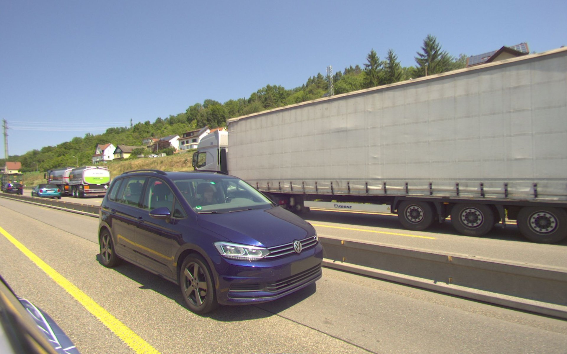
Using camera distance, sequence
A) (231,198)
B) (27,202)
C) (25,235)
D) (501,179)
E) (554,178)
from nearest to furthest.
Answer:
(231,198)
(554,178)
(501,179)
(25,235)
(27,202)

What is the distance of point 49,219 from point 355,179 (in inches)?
482

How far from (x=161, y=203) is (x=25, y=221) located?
11.1 meters

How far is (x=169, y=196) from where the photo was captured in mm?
5973

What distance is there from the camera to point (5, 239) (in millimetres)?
7792

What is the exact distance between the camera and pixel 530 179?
6.38 meters

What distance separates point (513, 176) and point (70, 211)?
57.8 ft

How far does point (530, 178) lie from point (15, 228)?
14521mm

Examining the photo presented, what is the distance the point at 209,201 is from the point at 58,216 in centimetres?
1196

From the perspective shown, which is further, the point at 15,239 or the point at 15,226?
the point at 15,226

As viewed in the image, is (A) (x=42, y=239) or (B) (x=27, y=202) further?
(B) (x=27, y=202)

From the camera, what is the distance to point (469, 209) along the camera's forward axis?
24.2 feet

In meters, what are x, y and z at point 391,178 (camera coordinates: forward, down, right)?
(8.24, 0.06, 3.15)

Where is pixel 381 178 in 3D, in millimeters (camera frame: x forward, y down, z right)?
(8433, 83, 2935)

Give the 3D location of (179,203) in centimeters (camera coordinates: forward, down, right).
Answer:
(573, 53, -193)

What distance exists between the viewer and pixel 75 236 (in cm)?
804

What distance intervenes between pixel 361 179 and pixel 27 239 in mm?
9238

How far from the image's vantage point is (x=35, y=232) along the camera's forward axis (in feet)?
28.9

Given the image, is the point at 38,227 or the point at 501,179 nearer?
the point at 501,179

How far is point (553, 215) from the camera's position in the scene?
20.5 feet

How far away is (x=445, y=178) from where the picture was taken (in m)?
7.37

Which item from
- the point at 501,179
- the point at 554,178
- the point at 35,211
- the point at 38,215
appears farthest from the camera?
the point at 35,211

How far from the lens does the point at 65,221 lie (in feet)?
37.5
